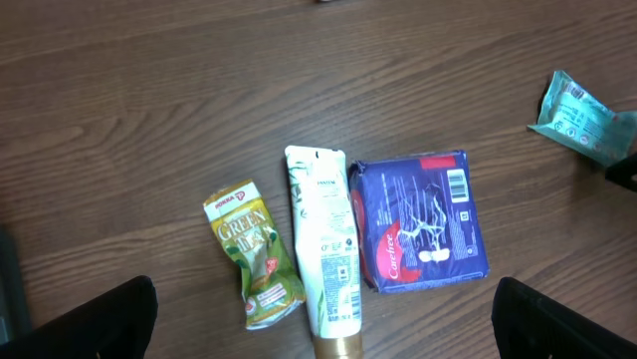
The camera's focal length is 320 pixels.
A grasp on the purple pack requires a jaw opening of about 118 mm.
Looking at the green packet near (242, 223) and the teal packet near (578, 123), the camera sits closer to the green packet.
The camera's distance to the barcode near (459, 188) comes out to 319 mm.
